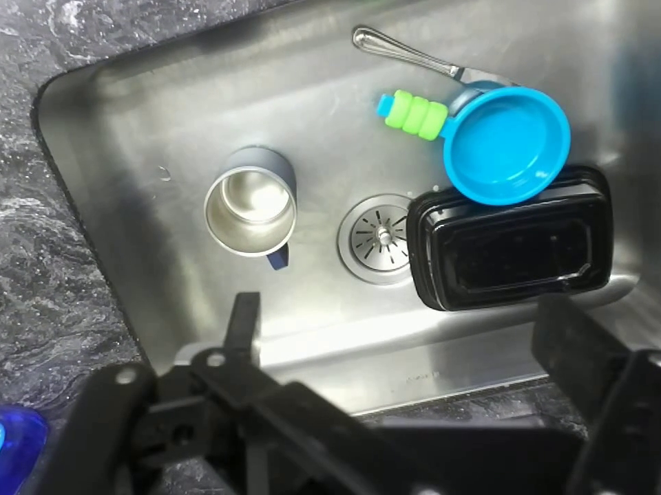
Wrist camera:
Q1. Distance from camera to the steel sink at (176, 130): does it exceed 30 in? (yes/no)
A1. No.

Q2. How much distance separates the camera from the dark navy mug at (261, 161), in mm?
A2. Around 493 mm.

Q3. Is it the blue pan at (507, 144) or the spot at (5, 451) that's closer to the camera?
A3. The spot at (5, 451).

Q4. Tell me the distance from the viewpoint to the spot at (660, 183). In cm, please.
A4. Around 51.1 cm.

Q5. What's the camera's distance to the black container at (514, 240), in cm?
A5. Around 54.3 cm.

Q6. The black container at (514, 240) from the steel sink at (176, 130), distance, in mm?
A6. Around 376 mm.

